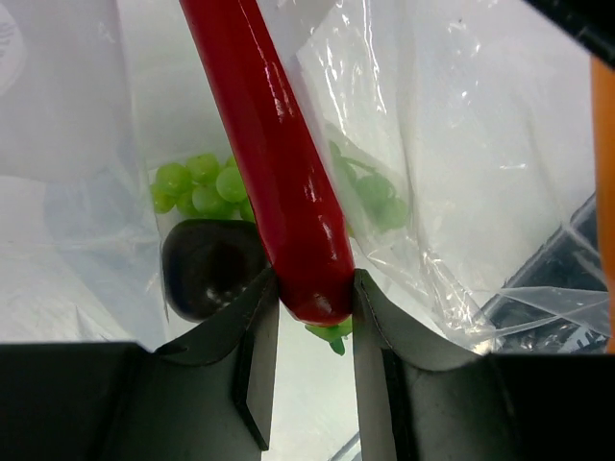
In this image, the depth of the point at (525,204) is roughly 31.6 centimeters.
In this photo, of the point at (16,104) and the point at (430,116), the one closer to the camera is the point at (16,104).
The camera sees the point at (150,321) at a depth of 24.3 centimeters.
